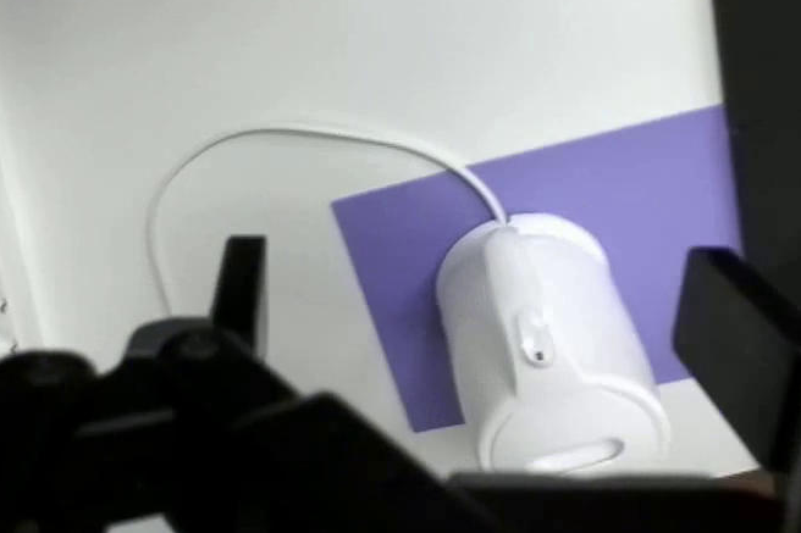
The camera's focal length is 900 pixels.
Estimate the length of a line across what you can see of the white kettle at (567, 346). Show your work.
Actual size ≈ 12.6 cm
Endpoints: (457, 381), (633, 326)
Size in pixels = √((633 − 457)² + (381 − 326)²) = 184 px
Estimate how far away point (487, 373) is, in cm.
58.3
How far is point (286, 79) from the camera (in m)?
0.648
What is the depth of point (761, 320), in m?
0.136
